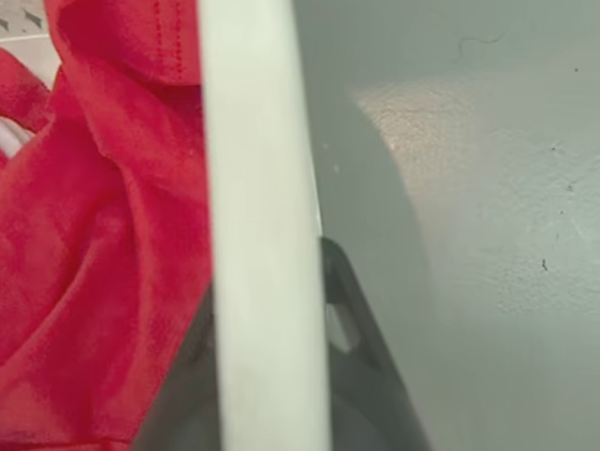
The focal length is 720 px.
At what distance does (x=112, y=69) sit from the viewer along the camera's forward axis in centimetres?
17.2

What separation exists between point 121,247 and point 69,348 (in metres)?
0.029

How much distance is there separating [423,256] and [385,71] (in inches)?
2.33

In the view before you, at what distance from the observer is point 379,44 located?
0.753 ft

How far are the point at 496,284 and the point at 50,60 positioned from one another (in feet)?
0.494

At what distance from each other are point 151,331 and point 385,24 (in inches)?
4.72

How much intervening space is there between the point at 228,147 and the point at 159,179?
4.47 inches

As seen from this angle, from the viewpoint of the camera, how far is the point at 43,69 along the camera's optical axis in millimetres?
221

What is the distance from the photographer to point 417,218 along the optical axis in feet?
0.732

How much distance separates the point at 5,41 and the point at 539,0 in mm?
163

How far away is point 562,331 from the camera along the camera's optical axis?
212 mm

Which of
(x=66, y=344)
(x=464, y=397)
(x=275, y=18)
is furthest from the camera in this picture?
(x=464, y=397)

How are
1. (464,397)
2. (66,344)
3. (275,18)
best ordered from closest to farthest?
(275,18)
(66,344)
(464,397)

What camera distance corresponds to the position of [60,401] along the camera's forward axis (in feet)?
0.593

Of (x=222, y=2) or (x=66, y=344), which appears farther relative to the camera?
(x=66, y=344)

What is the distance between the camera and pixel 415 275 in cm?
22.2

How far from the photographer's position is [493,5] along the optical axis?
8.83 inches

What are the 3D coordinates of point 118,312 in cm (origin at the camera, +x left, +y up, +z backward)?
(4.7, -2.2, -18.8)

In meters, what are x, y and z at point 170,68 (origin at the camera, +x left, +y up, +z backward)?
(0.030, 0.037, -0.174)

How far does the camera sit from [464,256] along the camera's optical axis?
0.220 m

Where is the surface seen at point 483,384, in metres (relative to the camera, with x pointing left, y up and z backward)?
(-0.055, -0.048, -0.217)

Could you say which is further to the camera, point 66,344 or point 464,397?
point 464,397
